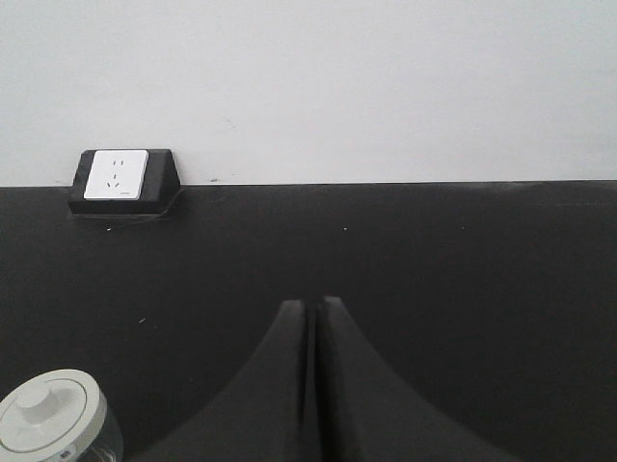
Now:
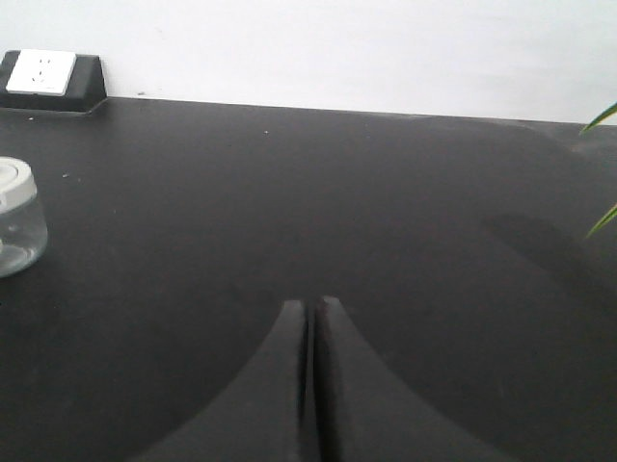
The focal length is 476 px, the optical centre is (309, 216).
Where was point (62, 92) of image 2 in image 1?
[136, 196]
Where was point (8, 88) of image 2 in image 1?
[85, 195]
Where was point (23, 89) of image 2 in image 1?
[100, 197]
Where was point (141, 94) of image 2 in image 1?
[214, 181]
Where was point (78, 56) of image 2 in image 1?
[150, 152]
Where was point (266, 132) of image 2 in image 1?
[345, 228]
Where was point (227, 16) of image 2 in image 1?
[296, 100]
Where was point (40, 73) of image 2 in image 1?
[115, 177]
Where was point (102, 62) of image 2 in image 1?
[174, 154]
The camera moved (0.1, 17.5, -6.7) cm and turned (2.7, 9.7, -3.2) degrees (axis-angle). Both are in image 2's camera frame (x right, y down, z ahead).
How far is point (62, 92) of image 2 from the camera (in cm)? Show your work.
In image 1: (136, 196)
Lens distortion: small
Without the rotation = (136, 196) rotated by (-2.7, -9.7, 3.2) degrees = (39, 205)
Parallax in y = 205 - 92 = 113 px
Pixels from centre = 205 - 216 = -11 px
Depth = (focal length * move down - pixels from centre * move ahead) / parallax = (476 * 17.5 - (-11) * (-6.7)) / 113 = (8330 - 73.7) / 113 = 8256.3 / 113 = 73.1 cm
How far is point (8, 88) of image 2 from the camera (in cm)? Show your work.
In image 1: (85, 195)
Lens distortion: small
Without the rotation = (85, 195) rotated by (-2.7, -9.7, 3.2) degrees = (-21, 200)
Parallax in y = 200 - 88 = 112 px
Pixels from centre = 200 - 216 = -16 px
Depth = (focal length * move down - pixels from centre * move ahead) / parallax = (476 * 17.5 - (-16) * (-6.7)) / 112 = (8330 - 107.2) / 112 = 8222.8 / 112 = 73.4 cm
